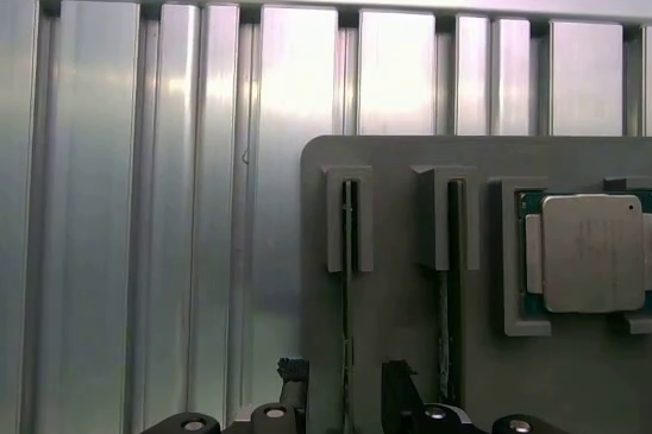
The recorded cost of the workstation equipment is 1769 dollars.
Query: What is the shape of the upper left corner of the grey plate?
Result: Rounded
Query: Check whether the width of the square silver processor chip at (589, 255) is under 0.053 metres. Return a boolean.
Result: True
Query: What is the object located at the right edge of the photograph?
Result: A computer processor in a holder
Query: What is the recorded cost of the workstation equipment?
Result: The recorded cost of the workstation equipment is 1769 dollars.
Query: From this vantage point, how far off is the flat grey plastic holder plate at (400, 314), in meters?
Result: 0.178 metres.
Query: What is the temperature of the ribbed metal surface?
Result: It cannot be determined from the photograph.
